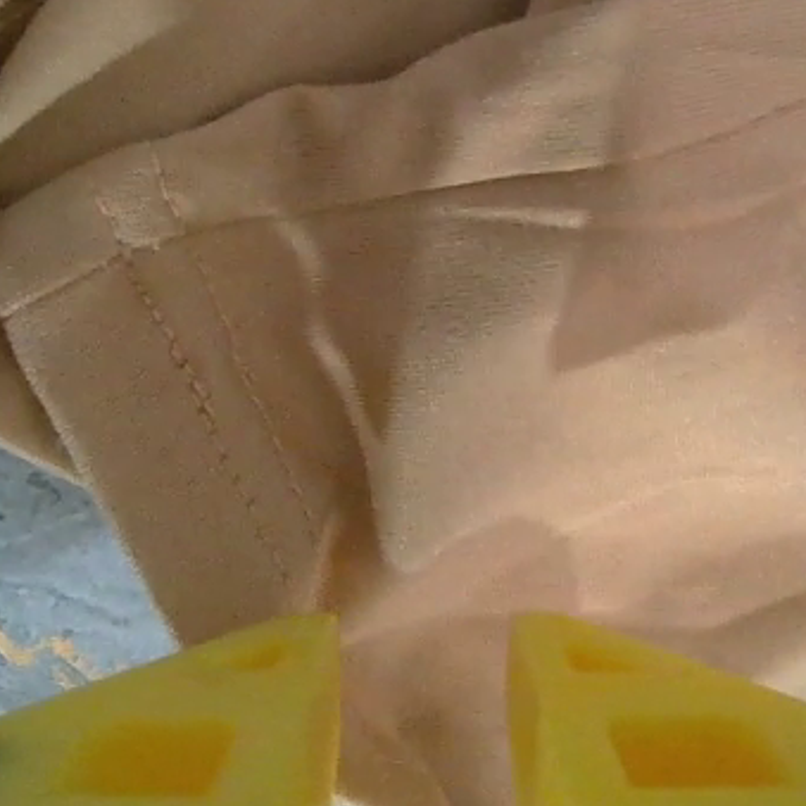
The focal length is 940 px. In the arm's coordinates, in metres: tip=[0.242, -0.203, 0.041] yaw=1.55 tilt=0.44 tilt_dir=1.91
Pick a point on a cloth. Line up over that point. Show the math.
Cloth: at (495, 179)
Where the gripper would land: (352, 563)
Offset right in the image ≈ 0.016 m
Offset up in the image ≈ 0.045 m
Image right, in the arm's axes = (cos(yaw), sin(yaw)) = (cos(1.55), sin(1.55)) = (0.021, 1.000)
Image up, in the arm's axes = (-sin(yaw), cos(yaw)) = (-1.000, 0.021)
Move = offset right · image right + offset up · image up = 0.016 · (0.021, 1.000) + 0.045 · (-1.000, 0.021) = (-0.045, 0.017) m
Goal = tip + move = (0.242, -0.203) + (-0.045, 0.017) = (0.197, -0.186) m
Length of the move = √((-0.045)² + 0.017²) = 0.048 m
Lined up before the move (within 0.02 m)? 0.048 ≥ 0.02, so no
